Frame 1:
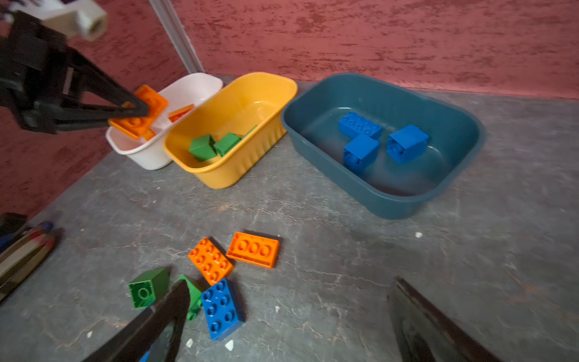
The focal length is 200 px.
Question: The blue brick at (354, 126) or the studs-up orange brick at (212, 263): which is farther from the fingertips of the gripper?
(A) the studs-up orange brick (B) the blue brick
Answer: (B)

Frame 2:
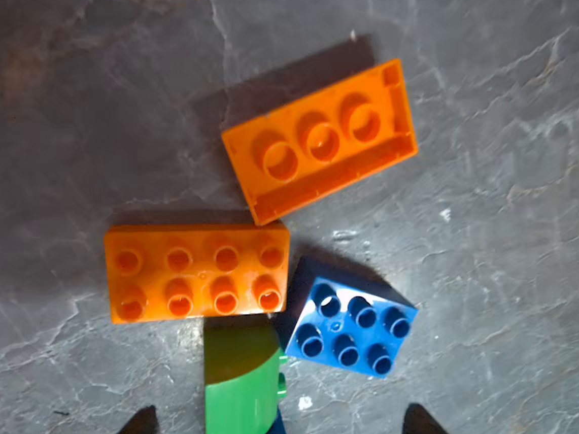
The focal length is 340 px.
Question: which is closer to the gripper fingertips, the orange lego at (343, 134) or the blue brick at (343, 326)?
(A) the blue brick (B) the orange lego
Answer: (A)

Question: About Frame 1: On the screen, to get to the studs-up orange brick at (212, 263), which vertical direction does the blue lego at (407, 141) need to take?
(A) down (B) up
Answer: (A)

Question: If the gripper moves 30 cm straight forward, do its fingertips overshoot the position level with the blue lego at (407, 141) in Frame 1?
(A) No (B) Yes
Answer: (B)

